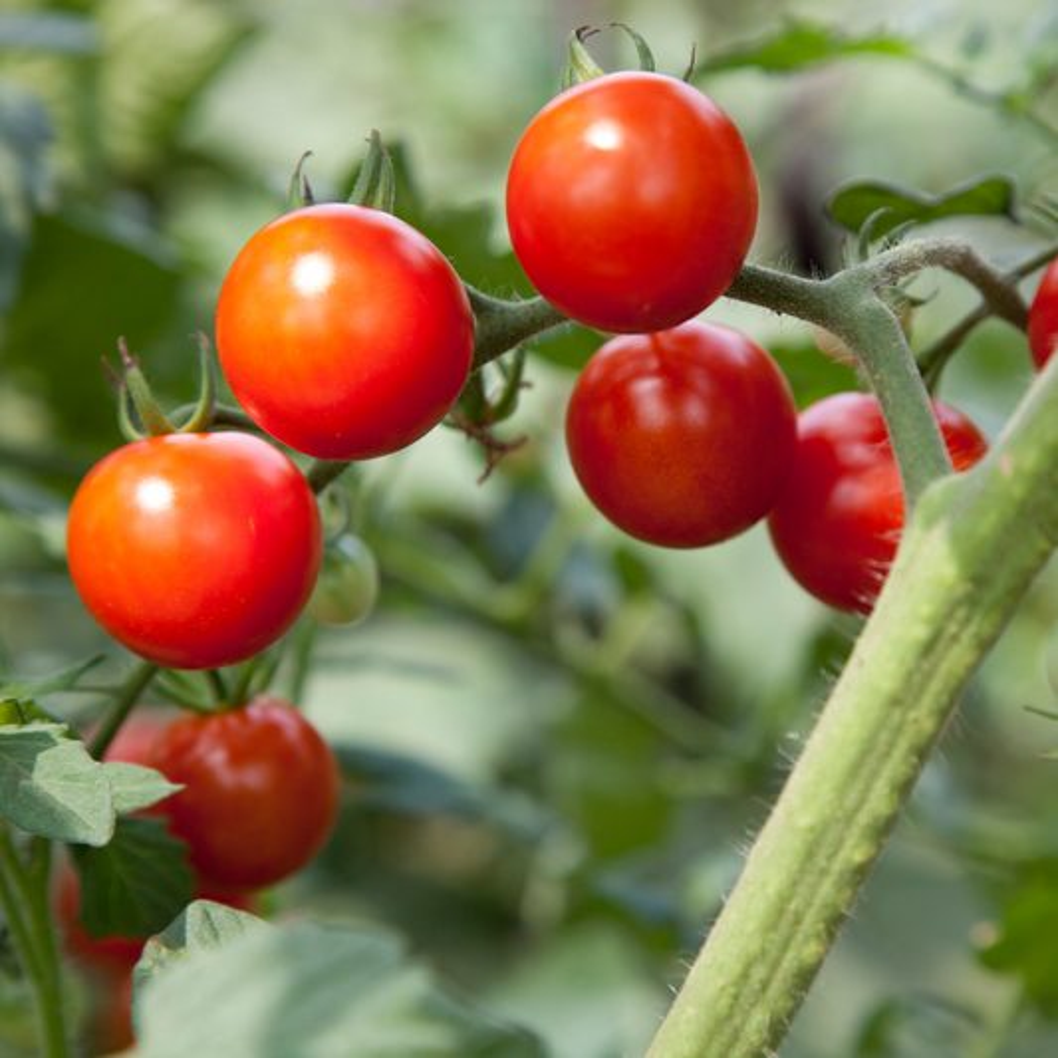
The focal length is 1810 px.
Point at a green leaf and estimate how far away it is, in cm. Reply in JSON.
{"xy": [804, 48], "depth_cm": 27.8}
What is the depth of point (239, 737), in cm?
23.1
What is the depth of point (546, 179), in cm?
18.2
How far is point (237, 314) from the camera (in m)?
0.190
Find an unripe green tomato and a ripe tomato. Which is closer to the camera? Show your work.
Unripe green tomato: at (346, 582), depth ≈ 23.3 cm
Ripe tomato: at (632, 203), depth ≈ 18.1 cm
Compare the depths: 18.1 < 23.3
Closer to the camera: ripe tomato
